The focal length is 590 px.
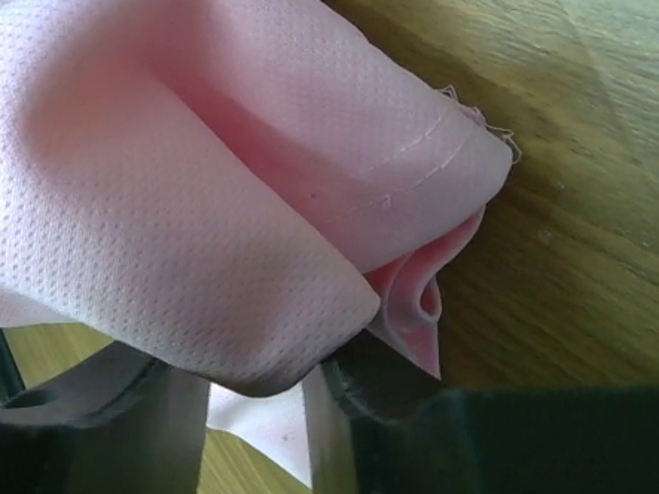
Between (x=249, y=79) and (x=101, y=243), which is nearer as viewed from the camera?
(x=101, y=243)

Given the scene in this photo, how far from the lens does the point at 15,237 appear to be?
0.08 metres

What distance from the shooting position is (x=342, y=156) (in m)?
0.11

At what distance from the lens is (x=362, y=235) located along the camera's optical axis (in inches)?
4.52

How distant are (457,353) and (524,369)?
0.67 inches

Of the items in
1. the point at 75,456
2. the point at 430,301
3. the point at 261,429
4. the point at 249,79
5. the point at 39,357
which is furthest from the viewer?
the point at 39,357

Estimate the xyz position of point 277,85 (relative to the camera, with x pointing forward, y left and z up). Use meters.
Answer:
(0.102, 0.009, 0.029)

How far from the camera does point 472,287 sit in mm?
138

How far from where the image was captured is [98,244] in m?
0.08

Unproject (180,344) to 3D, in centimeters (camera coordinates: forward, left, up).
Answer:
(8.5, 2.2, -1.4)

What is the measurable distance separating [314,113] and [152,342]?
0.05 metres

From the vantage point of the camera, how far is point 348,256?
11.7 centimetres

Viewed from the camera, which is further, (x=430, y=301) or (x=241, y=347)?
(x=430, y=301)

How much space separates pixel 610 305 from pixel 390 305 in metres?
0.04

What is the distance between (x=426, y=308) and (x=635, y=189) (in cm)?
5.0

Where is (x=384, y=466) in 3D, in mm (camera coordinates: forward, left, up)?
(49, -4, -18)

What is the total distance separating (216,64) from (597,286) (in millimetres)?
82

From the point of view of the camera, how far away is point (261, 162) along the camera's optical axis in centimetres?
10.8

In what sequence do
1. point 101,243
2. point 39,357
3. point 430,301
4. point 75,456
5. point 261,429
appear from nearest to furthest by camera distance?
1. point 75,456
2. point 101,243
3. point 430,301
4. point 261,429
5. point 39,357

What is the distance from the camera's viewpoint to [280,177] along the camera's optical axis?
11.0 cm

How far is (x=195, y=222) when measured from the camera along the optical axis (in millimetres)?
82

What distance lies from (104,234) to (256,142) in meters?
0.04
